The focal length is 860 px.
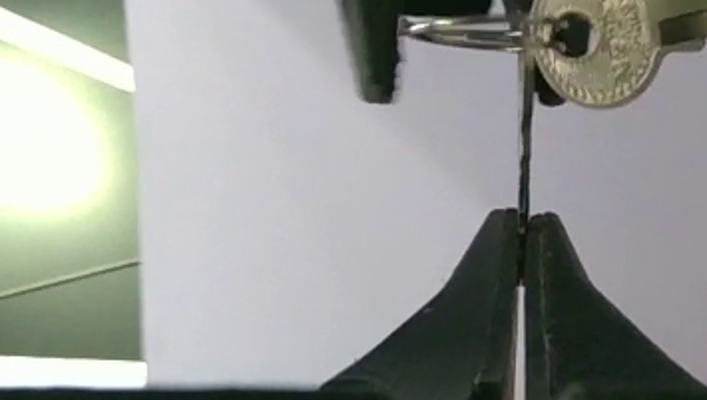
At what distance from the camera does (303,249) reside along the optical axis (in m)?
0.872

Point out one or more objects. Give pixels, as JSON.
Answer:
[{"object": "all-silver key", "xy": [686, 8]}, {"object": "wire key ring", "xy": [457, 30]}]

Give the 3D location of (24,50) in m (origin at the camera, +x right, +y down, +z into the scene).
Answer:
(-0.494, -0.235, 1.436)

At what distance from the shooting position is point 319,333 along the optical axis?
2.796 ft

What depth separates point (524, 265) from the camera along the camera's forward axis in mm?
114

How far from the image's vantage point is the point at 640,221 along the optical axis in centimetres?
71.8

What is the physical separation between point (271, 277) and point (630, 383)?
2.683 ft

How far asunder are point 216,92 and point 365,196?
214mm

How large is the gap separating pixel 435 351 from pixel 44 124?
1382 millimetres

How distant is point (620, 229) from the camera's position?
0.725 m

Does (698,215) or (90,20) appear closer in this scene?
(698,215)

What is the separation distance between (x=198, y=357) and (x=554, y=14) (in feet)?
2.739

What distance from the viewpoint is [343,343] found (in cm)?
83.9

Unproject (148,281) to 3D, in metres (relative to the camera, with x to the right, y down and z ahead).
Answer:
(-0.202, 0.081, 0.954)

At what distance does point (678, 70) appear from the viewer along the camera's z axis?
28.38 inches

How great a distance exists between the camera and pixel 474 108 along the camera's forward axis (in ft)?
2.647

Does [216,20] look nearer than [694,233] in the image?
No
